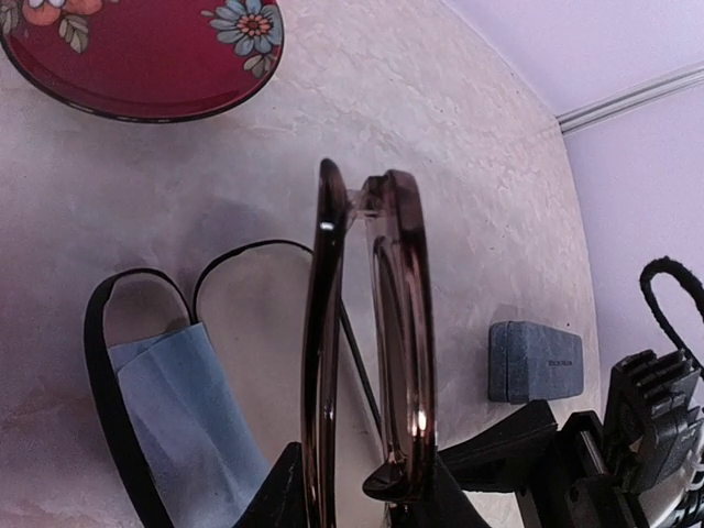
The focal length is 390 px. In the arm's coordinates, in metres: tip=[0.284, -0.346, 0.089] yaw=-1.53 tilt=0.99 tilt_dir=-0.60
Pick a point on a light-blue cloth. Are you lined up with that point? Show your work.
Light-blue cloth: pixel (209, 466)
Spot straight below the gripper: (246, 428)
Gap right in the image: about -0.018 m
Gap up in the image: about -0.014 m
Image right, in the arm's axes = (cos(yaw), sin(yaw)) = (cos(-1.53), sin(-1.53)) = (0.041, -0.999)
Image up, in the arm's axes = (-sin(yaw), cos(yaw)) = (0.999, 0.041)
Move = gap right * image right + gap up * image up = -0.018 * (0.041, -0.999) + (-0.014) * (0.999, 0.041) = (-0.015, 0.017) m
Target = tip + move = (0.284, -0.346) + (-0.015, 0.017) = (0.269, -0.329) m
Distance to move = sqrt((-0.015)^2 + 0.017^2) = 0.023 m
Lined up (within 0.02 m)? 0.023 >= 0.02, so no
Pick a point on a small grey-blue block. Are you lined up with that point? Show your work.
Small grey-blue block: pixel (536, 363)
Spot straight below the gripper: (246, 428)
Gap right in the image: about 0.231 m
Gap up in the image: about 0.021 m
Image right, in the arm's axes = (cos(yaw), sin(yaw)) = (cos(-1.53), sin(-1.53)) = (0.041, -0.999)
Image up, in the arm's axes = (-sin(yaw), cos(yaw)) = (0.999, 0.041)
Move = gap right * image right + gap up * image up = 0.231 * (0.041, -0.999) + 0.021 * (0.999, 0.041) = (0.030, -0.230) m
Target = tip + move = (0.284, -0.346) + (0.030, -0.230) = (0.314, -0.576) m
Distance to move = sqrt(0.030^2 + (-0.230)^2) = 0.232 m
Lined up (within 0.02 m)? 0.232 >= 0.02, so no
